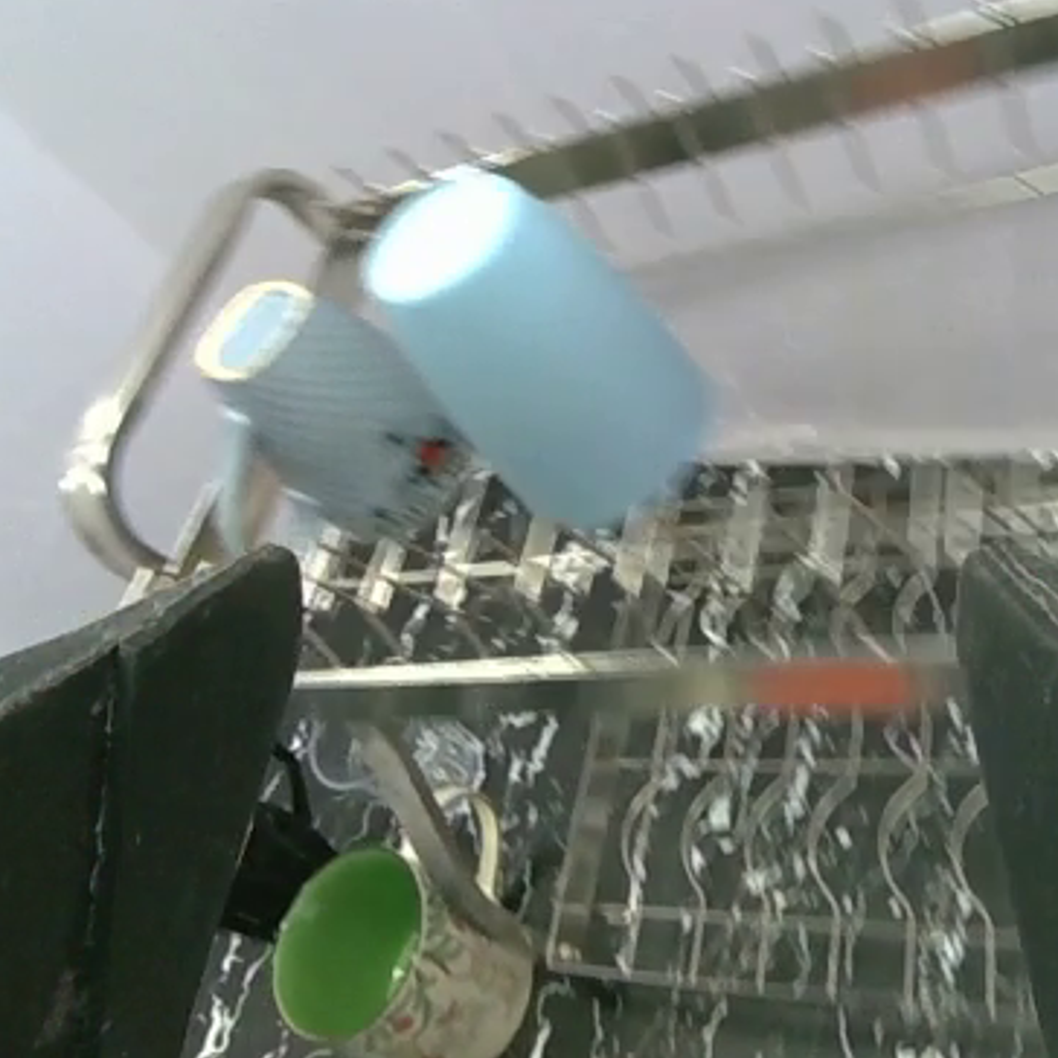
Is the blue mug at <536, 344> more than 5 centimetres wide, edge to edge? yes
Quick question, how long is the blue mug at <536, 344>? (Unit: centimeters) 12.1 centimetres
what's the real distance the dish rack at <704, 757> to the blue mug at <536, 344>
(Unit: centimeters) 43.7 centimetres
